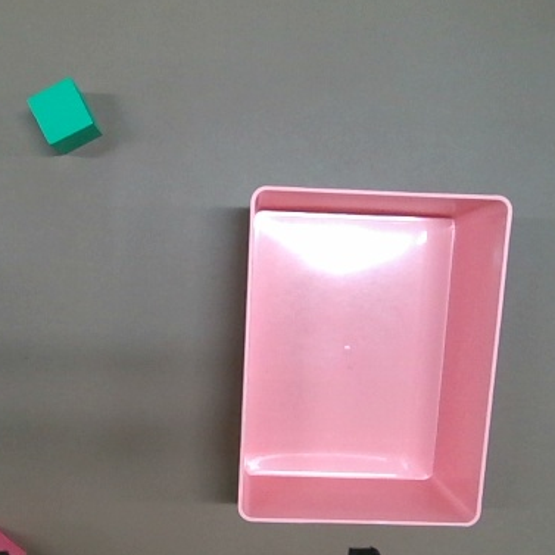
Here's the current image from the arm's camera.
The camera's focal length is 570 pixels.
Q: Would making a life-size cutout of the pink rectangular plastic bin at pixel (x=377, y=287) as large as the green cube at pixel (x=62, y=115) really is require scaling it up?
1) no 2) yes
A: 1) no
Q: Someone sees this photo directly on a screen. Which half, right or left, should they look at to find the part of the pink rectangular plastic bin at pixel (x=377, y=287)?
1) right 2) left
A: 1) right
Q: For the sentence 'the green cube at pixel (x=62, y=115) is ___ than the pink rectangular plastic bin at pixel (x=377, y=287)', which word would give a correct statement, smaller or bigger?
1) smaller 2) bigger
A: 1) smaller
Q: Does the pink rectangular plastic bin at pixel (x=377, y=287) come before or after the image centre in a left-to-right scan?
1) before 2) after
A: 2) after
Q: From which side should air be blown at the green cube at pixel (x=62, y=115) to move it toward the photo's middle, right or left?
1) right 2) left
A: 2) left
